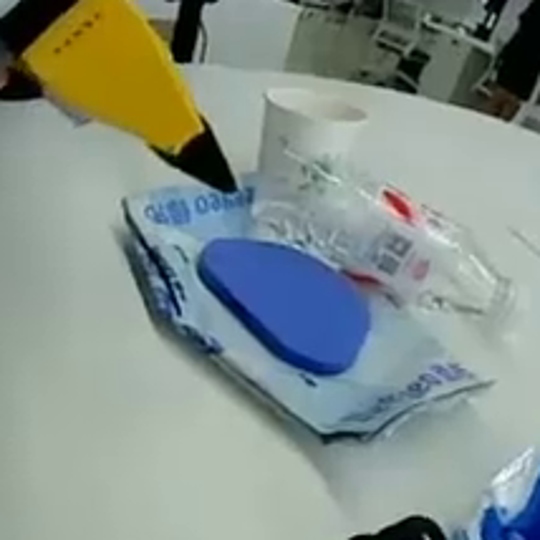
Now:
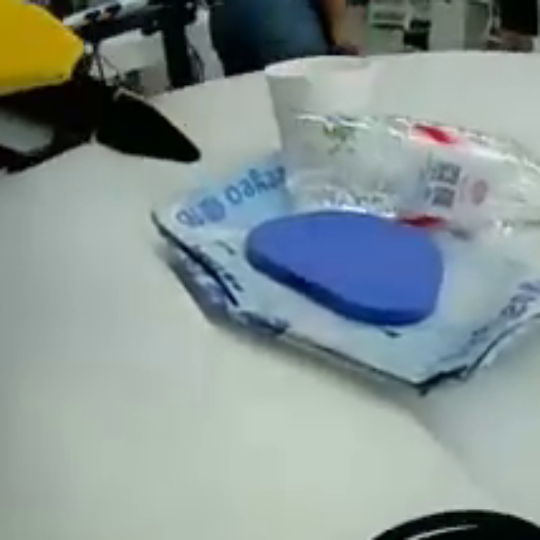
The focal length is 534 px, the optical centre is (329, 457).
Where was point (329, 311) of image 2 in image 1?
[259, 344]
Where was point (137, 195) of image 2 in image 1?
[113, 174]
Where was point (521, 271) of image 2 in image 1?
[436, 351]
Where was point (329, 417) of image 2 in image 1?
[239, 444]
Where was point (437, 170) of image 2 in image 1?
[391, 239]
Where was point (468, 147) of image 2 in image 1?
[424, 226]
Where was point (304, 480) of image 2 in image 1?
[208, 496]
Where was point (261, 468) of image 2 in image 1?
[173, 476]
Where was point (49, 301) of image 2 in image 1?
[6, 256]
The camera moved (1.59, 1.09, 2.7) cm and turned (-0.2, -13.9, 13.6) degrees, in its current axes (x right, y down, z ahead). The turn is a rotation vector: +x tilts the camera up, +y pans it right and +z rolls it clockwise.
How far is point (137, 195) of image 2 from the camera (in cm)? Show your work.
Match in image 1: (113, 174)
Lens distortion: too large to triangulate
Depth ≈ 34.0 cm
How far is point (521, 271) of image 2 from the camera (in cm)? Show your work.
Match in image 1: (436, 351)
Lens distortion: too large to triangulate
Depth ≈ 23.3 cm
